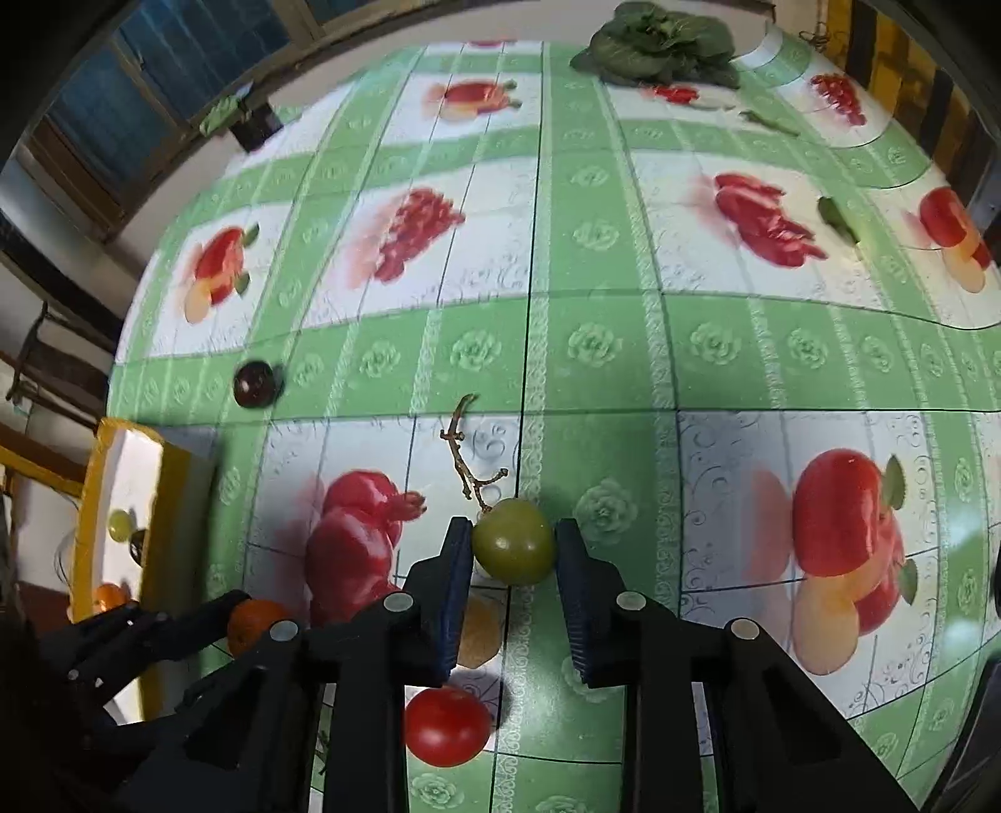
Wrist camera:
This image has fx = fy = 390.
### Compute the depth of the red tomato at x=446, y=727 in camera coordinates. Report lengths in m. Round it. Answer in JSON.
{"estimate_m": 0.09}

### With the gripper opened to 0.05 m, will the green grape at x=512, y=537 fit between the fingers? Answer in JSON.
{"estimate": true}

